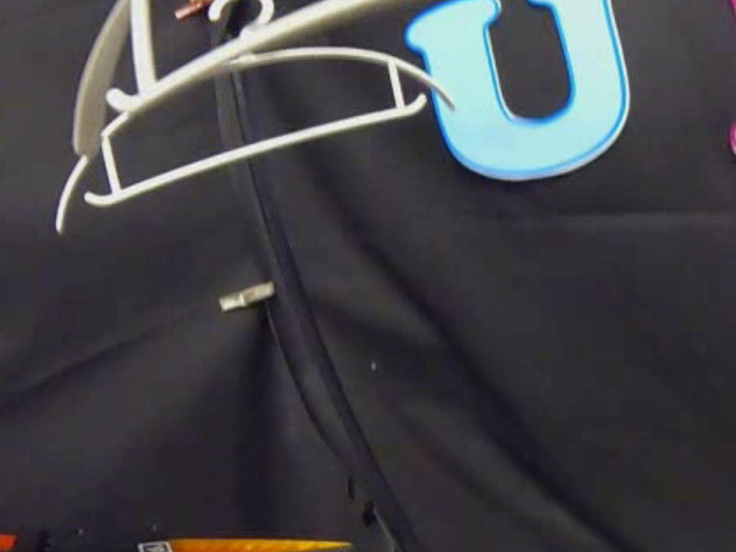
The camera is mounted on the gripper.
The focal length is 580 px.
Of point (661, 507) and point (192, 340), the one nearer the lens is point (661, 507).
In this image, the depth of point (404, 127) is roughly 75.8 centimeters.
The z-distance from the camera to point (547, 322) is 66.9 centimeters.
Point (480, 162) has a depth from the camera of 68.0 centimeters.
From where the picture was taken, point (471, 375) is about 79.7 centimeters away.
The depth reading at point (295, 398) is 103.1 centimeters.
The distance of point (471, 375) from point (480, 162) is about 34.6 centimeters.
